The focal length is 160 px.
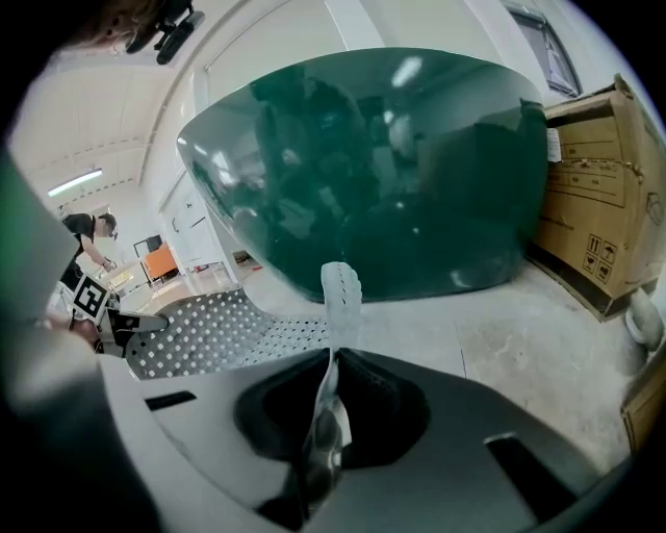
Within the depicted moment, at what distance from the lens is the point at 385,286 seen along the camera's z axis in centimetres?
39.8

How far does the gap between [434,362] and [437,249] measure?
0.762 ft

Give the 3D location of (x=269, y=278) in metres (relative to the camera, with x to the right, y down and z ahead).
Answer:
(-0.359, 0.045, 0.825)

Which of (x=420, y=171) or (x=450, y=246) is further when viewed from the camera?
(x=450, y=246)

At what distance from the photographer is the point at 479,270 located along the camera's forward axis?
1.038ft

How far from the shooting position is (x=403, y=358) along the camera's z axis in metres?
0.263

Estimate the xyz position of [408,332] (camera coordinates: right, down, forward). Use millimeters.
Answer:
(162, 137, 315)

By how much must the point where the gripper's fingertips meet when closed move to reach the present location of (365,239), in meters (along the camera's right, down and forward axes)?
(0.074, -0.119, 0.229)

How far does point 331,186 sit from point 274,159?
0.137m

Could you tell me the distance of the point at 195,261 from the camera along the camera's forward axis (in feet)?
3.408

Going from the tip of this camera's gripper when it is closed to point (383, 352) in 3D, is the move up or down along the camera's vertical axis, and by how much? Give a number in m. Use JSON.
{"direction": "down", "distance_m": 0.110}

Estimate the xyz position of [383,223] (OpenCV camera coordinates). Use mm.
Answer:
(99, -96, 306)

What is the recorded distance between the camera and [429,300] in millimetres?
384

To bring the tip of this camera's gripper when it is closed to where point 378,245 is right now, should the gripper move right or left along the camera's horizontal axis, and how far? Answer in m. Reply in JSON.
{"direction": "right", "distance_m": 0.102}

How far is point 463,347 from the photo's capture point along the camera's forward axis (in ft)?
0.781

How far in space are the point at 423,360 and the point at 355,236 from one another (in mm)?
283

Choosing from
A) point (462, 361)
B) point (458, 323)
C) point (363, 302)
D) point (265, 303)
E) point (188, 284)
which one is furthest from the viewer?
point (188, 284)

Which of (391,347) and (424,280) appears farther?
(424,280)

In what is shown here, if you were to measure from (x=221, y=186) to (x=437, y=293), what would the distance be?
0.647 meters

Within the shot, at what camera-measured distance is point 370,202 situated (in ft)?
0.947

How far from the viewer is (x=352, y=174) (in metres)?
0.267

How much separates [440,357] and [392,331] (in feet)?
0.375

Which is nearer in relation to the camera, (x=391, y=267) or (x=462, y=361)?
(x=462, y=361)

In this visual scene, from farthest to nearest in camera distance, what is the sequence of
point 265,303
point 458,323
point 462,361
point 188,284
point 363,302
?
point 188,284 → point 265,303 → point 363,302 → point 458,323 → point 462,361

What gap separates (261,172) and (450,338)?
53.5cm

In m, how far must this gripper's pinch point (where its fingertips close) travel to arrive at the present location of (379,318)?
0.301

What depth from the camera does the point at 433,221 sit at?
28.1 cm
